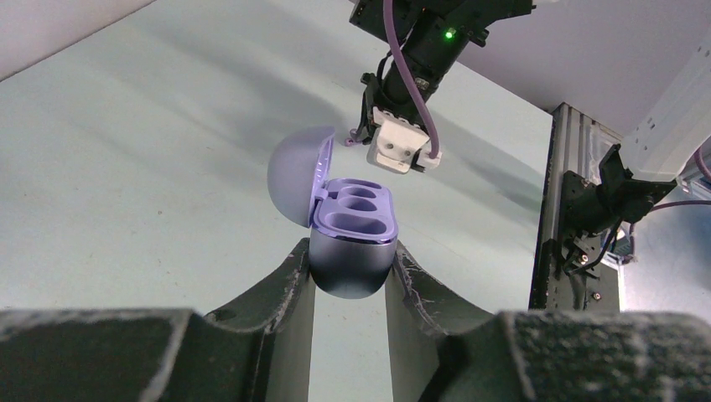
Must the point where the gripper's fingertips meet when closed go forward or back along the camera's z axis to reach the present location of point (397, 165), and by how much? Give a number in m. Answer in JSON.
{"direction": "forward", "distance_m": 0.223}

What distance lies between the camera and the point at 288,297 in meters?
0.085

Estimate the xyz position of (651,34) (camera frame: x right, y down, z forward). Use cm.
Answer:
(52.1, -29.6, 63.4)

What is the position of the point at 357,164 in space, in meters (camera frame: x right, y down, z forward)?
(-0.001, -0.053, 0.516)

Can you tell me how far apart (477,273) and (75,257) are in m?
0.457

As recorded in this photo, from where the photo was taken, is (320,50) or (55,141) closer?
(55,141)

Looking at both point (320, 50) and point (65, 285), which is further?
point (320, 50)

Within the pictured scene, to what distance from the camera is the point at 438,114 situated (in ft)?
2.071

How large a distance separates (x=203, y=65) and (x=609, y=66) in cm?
73.9

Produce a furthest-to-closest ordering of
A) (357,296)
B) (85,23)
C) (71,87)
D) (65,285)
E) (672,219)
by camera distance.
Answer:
(672,219) → (85,23) → (71,87) → (65,285) → (357,296)

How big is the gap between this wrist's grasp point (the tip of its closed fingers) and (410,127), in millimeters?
257

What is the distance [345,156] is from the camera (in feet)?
1.701

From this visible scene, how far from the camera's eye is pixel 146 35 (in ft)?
1.718

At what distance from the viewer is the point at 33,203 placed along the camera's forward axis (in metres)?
0.363

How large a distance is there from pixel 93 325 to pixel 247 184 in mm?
430

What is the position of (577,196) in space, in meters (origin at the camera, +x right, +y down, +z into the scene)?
(0.369, -0.009, 0.604)

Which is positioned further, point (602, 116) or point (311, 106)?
point (602, 116)

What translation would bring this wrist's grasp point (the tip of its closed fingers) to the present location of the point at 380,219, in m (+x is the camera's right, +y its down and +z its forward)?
(0.008, -0.013, -0.039)

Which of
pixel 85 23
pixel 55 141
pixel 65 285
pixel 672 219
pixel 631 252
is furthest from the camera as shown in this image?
pixel 672 219

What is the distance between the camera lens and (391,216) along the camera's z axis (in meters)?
0.115

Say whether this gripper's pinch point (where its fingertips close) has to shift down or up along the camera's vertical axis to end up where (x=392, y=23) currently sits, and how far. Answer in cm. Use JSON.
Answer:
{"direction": "up", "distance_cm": 19.1}

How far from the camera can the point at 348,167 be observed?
20.03 inches

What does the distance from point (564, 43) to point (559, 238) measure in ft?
1.318

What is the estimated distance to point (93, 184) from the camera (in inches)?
15.37

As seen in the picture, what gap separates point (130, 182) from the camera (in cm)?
40.3

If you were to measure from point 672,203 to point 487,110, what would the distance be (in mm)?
405

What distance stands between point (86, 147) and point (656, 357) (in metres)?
0.512
